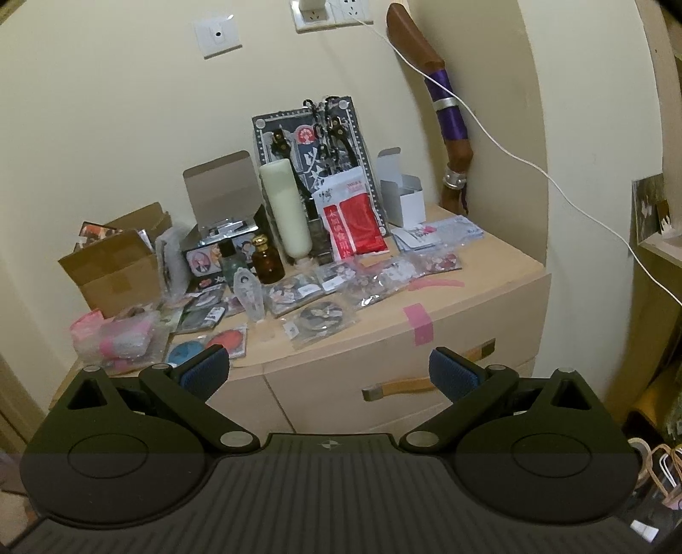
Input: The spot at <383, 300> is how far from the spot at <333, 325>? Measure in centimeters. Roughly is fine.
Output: 7cm
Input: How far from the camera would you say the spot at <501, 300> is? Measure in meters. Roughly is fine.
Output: 0.35m
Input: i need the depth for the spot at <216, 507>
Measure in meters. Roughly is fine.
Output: 0.04m
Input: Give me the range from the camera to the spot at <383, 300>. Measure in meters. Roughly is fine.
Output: 0.39m
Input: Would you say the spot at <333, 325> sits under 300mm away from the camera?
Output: no
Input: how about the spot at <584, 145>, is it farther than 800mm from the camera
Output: no
